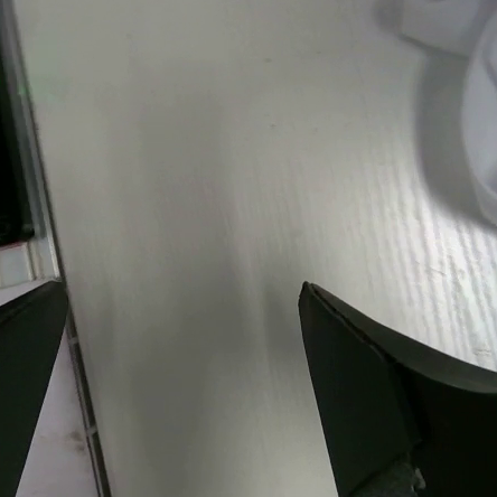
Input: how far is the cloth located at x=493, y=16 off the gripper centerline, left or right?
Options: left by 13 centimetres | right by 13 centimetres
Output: right by 13 centimetres
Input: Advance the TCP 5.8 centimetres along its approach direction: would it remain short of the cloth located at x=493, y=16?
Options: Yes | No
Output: Yes
